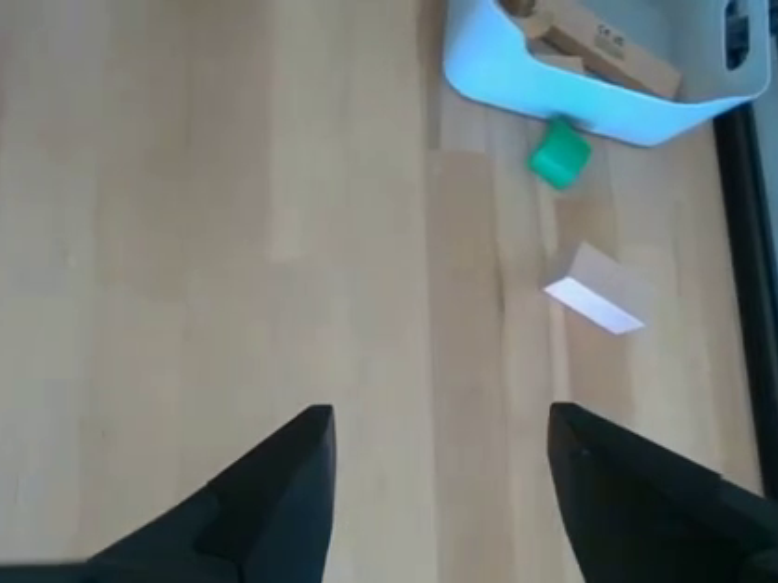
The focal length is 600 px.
Coming at the pale block located at (x=595, y=303) from the side opposite the gripper: is that from the left or right in the image? Format: JSON
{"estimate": "right"}
As a diptych made by cutting this image in two, which panel omits the green block located at (x=559, y=156), left or right? Format: JSON
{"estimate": "left"}
Which way should the gripper move sideways to bump into the green block located at (x=559, y=156), right or left, from the camera's view? Format: JSON
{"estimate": "right"}
